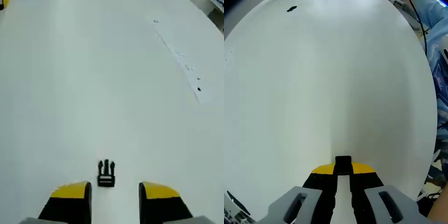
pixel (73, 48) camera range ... 244 millimetres
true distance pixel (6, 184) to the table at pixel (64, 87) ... 146 millimetres
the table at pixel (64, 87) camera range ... 209 millimetres
